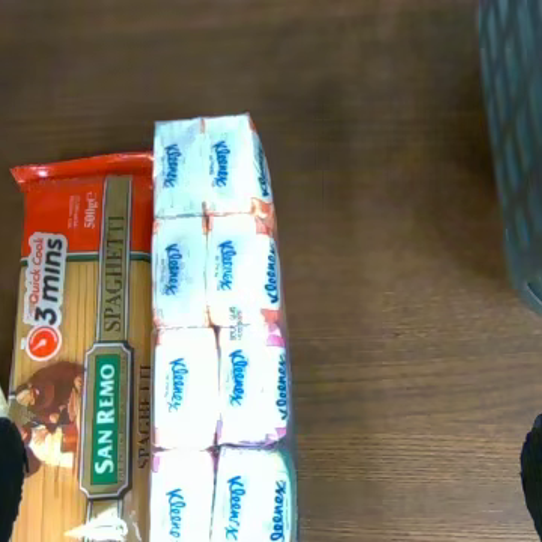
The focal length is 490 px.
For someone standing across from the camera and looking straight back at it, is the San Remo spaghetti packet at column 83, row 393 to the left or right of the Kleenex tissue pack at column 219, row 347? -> right
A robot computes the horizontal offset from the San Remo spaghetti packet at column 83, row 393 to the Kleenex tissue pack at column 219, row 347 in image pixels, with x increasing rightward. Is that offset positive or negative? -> positive
